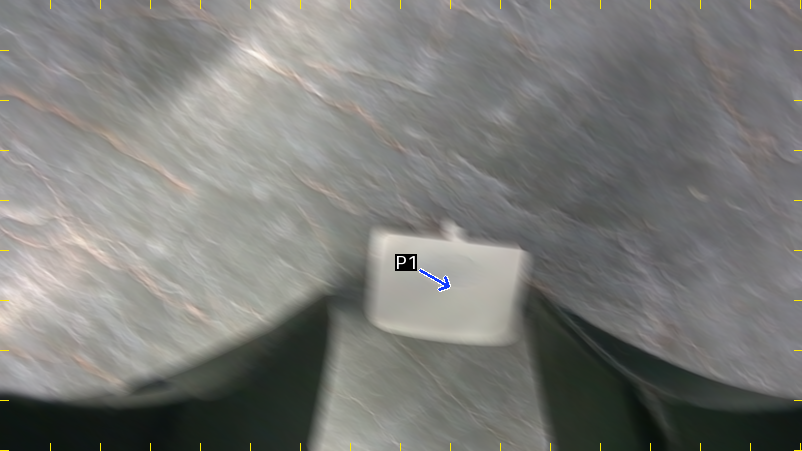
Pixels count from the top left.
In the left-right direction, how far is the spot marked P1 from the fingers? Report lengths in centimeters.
right 0.6 centimeters

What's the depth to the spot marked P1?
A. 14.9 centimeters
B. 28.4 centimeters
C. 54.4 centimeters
A

